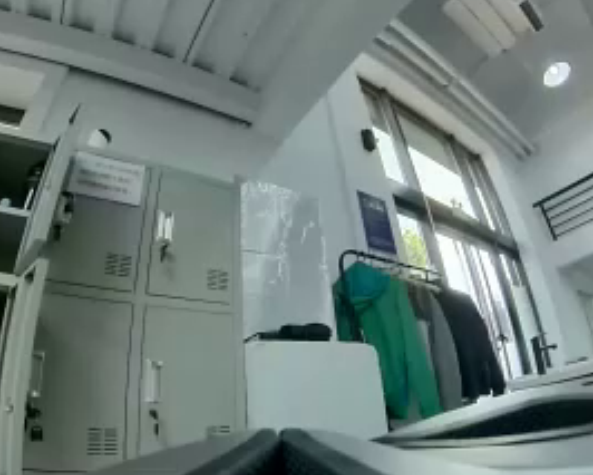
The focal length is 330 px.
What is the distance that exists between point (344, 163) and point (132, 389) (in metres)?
2.14

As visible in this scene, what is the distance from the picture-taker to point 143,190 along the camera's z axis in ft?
3.17

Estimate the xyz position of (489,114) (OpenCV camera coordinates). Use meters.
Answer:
(3.380, -2.173, 5.343)

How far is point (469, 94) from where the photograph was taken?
4938 mm

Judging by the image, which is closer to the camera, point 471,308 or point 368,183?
point 471,308

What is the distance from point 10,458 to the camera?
0.37 m

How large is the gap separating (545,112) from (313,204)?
6.47 meters

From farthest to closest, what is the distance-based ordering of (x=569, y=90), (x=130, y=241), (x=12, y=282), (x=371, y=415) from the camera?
(x=569, y=90), (x=371, y=415), (x=130, y=241), (x=12, y=282)

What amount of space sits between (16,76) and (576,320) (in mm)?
7639

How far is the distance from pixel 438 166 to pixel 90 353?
483.1 cm

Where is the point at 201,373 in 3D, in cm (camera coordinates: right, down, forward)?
(-25.1, 36.2, 83.0)

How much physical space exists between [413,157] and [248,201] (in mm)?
3406

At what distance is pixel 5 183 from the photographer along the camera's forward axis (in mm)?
901

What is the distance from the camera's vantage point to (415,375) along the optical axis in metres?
1.33

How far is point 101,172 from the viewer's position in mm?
907

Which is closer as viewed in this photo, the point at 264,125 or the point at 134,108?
the point at 134,108

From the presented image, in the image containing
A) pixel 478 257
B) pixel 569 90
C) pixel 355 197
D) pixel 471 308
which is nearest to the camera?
pixel 471 308

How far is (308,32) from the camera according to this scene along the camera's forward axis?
163.7 cm

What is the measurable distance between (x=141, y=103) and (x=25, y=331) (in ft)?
5.06

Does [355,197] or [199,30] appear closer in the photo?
[199,30]

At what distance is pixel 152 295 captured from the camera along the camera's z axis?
2.779ft

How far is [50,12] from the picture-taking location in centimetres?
134.2

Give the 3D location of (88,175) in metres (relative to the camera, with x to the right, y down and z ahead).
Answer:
(-0.606, -0.189, 0.879)
